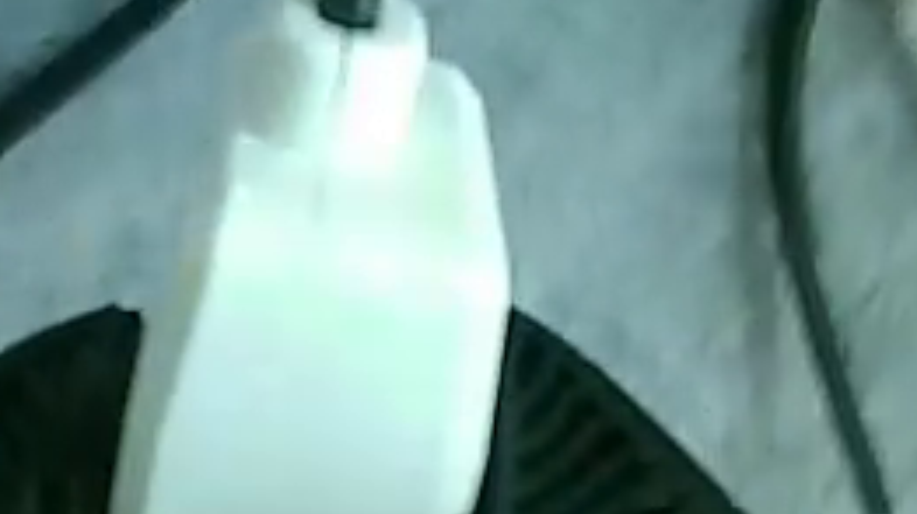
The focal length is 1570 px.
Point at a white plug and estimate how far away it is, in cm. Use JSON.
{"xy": [316, 456], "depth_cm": 10.4}
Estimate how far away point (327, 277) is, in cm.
10.2
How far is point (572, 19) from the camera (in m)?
0.17
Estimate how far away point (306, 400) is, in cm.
10.3
